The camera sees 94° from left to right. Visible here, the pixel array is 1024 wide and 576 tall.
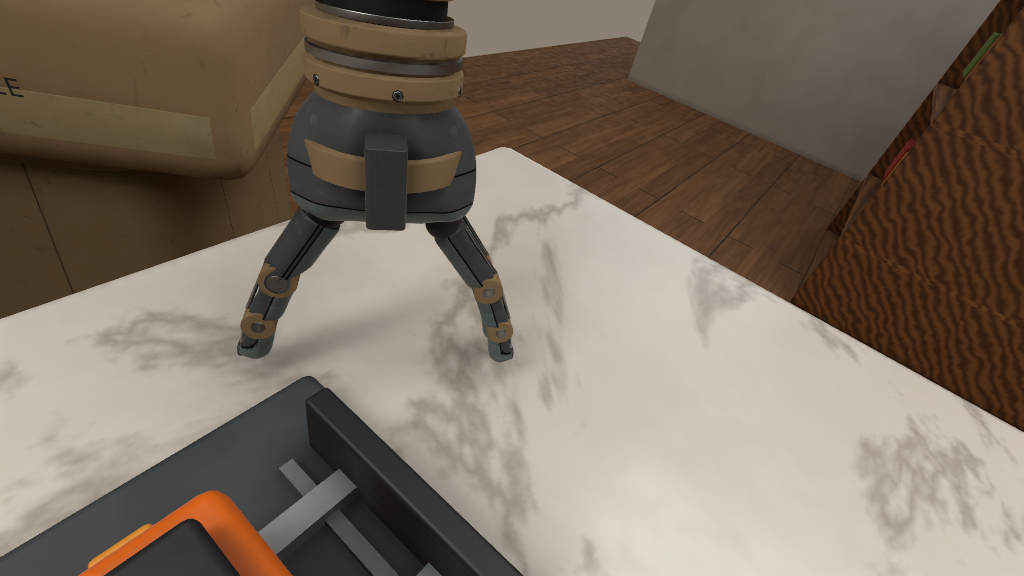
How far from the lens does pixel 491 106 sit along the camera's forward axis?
3.27 meters

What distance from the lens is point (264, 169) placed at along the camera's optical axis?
613 mm

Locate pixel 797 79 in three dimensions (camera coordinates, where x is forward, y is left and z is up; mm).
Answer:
(3710, -2197, 1604)

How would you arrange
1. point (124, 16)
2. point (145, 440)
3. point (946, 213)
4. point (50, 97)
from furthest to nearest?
point (946, 213) > point (50, 97) > point (124, 16) > point (145, 440)

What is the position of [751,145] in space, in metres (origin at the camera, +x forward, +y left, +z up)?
(3.825, -1.900, 1.130)

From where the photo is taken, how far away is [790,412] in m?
0.32

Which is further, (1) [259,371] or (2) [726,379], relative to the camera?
(2) [726,379]

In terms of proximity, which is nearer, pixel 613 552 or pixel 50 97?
pixel 613 552

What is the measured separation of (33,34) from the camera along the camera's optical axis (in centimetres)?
29.5

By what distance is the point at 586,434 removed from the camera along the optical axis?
0.27 meters

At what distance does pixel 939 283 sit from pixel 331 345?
7.723 ft

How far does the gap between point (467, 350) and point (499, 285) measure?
0.251ft

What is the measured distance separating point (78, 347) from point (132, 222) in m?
0.23

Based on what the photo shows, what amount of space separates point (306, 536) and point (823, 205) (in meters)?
3.76

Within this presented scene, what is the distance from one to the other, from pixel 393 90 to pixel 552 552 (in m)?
0.20

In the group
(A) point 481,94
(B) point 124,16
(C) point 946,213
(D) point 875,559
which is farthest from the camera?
(A) point 481,94

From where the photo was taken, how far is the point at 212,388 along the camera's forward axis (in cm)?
24.4

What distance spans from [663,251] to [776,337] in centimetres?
11.7

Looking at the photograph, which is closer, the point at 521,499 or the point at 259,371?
the point at 521,499

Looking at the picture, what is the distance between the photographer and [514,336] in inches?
12.48

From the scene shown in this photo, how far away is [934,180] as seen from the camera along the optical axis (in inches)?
68.44

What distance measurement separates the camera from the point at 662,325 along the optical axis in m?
0.36

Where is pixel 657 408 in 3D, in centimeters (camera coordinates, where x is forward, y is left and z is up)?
(29.7, -9.0, -7.4)
